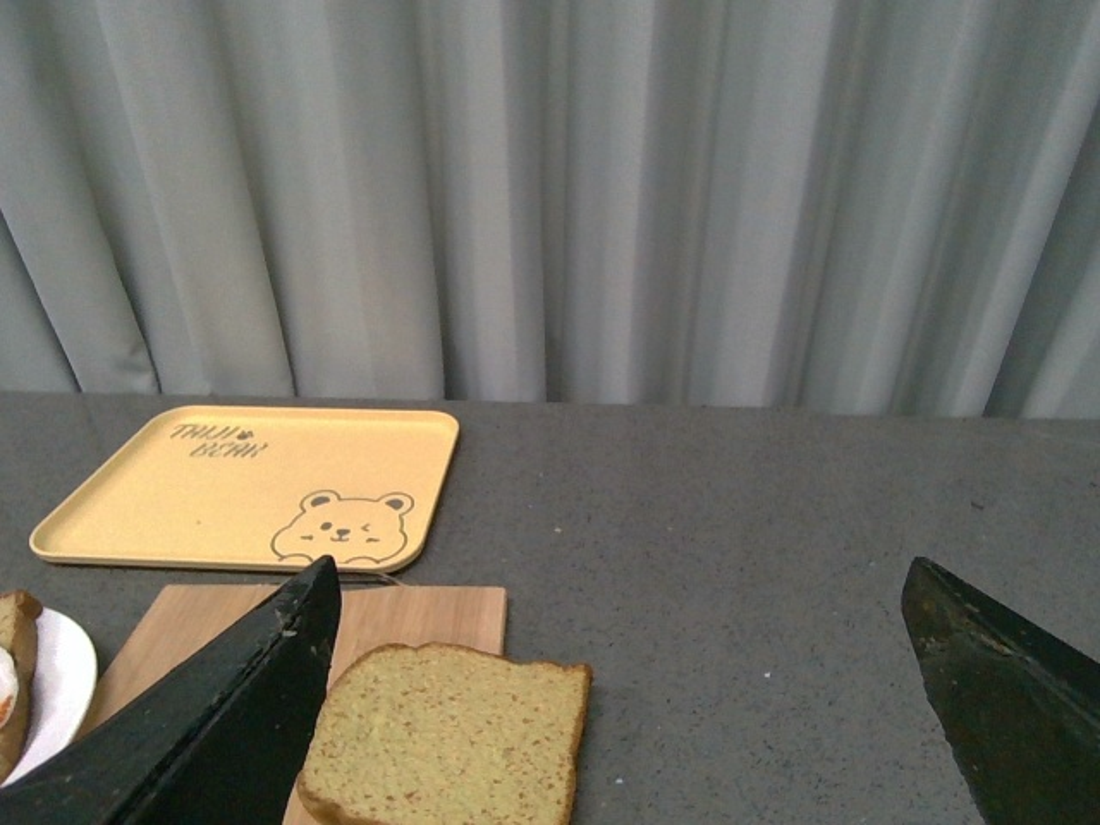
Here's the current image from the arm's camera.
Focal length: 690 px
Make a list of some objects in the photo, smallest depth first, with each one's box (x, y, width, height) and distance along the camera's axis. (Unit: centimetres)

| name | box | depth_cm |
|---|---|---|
| brown bread slice | [297, 643, 294, 182] | 37.0 |
| white plate | [0, 608, 98, 179] | 39.0 |
| brown bread slice | [0, 590, 41, 192] | 41.0 |
| wooden cutting board | [82, 584, 425, 241] | 44.5 |
| yellow bear tray | [31, 406, 428, 166] | 59.8 |
| gray curtain | [0, 0, 1100, 418] | 63.9 |

